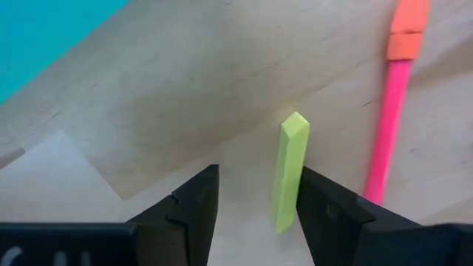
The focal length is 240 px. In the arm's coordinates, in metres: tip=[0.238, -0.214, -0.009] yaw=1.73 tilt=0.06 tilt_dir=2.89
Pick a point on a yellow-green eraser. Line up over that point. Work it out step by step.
Yellow-green eraser: at (291, 170)
Spot straight below the gripper: (259, 171)
Gap right in the picture ≈ 0.012 m
Gap up in the picture ≈ 0.007 m
Picture right, in the arm's axes = (cos(yaw), sin(yaw)) = (cos(1.73), sin(1.73)) = (-0.159, 0.987)
Picture up, in the arm's axes = (-sin(yaw), cos(yaw)) = (-0.987, -0.159)
Move = gap right × picture right + gap up × picture up = 0.012 × (-0.159, 0.987) + 0.007 × (-0.987, -0.159) = (-0.009, 0.011) m
Goal = tip + move = (0.238, -0.214) + (-0.009, 0.011) = (0.229, -0.203) m
Length of the move = √((-0.009)² + 0.011²) = 0.014 m
Already lined up (within 0.02 m)? 0.014 < 0.02, so yes
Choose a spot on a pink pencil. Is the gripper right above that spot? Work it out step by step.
Pink pencil: at (390, 111)
Spot straight below the gripper: (259, 171)
Gap right in the picture ≈ 0.056 m
Gap up in the picture ≈ 0.029 m
Picture right, in the arm's axes = (cos(yaw), sin(yaw)) = (cos(1.73), sin(1.73)) = (-0.159, 0.987)
Picture up, in the arm's axes = (-sin(yaw), cos(yaw)) = (-0.987, -0.159)
Move = gap right × picture right + gap up × picture up = 0.056 × (-0.159, 0.987) + 0.029 × (-0.987, -0.159) = (-0.038, 0.051) m
Goal = tip + move = (0.238, -0.214) + (-0.038, 0.051) = (0.200, -0.163) m
Length of the move = √((-0.038)² + 0.051²) = 0.064 m
Lined up (within 0.02 m)? 0.064 ≥ 0.02, so no
